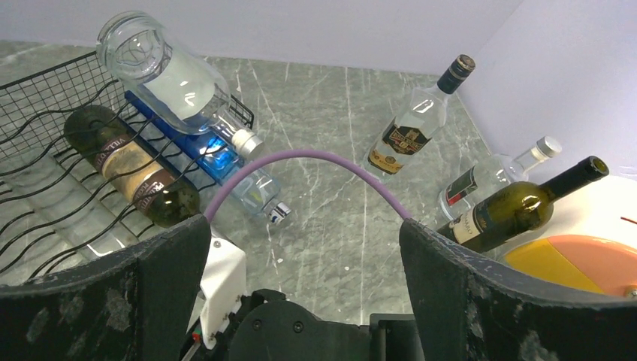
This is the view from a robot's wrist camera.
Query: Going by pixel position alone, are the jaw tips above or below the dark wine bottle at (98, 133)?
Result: In the image, the jaw tips are below the dark wine bottle at (98, 133).
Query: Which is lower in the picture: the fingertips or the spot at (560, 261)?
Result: In the picture, the spot at (560, 261) appears lower than the fingertips.
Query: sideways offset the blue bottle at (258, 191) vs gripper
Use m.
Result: About 0.08 m left, I think.
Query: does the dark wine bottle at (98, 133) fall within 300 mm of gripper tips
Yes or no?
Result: no
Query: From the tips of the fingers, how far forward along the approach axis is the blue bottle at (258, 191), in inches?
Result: Approximately 8 in.
